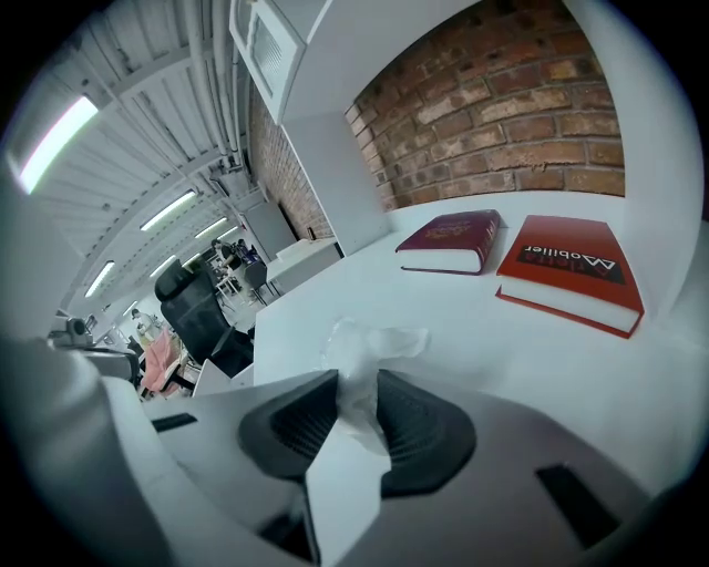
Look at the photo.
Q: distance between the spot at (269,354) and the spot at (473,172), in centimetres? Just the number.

64.8

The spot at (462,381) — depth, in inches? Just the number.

4.8

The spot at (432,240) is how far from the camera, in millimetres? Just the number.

291

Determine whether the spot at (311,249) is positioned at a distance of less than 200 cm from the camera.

Yes

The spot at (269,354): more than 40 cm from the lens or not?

No

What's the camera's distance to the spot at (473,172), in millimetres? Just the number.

345

